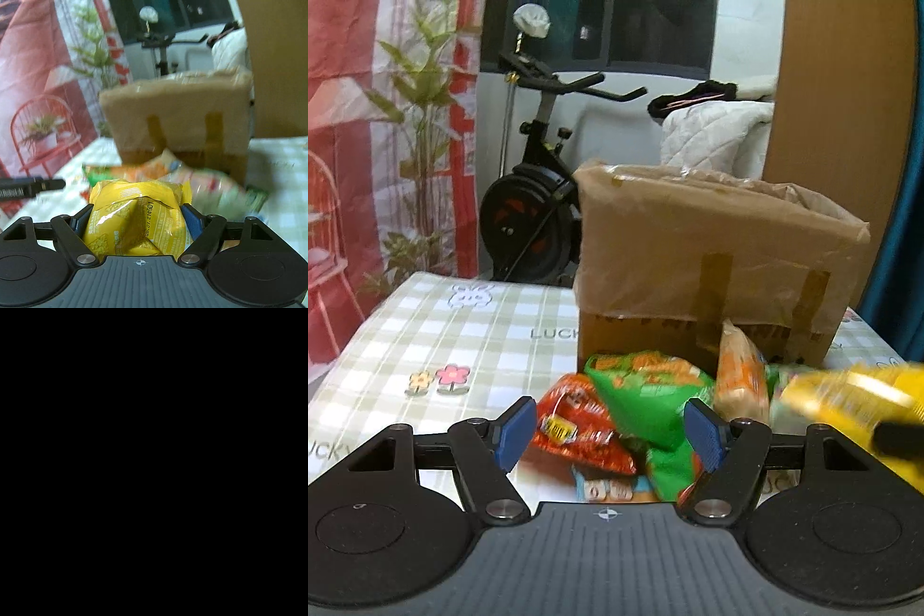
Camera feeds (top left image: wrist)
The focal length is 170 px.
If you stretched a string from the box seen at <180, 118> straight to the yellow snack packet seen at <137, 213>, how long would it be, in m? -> 0.226m
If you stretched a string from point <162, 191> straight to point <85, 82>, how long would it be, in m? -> 1.102m
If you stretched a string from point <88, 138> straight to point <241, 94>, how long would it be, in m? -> 1.056m
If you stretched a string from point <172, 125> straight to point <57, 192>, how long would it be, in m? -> 0.415m
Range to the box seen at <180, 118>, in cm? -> 29.9cm
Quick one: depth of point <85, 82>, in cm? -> 100.6cm
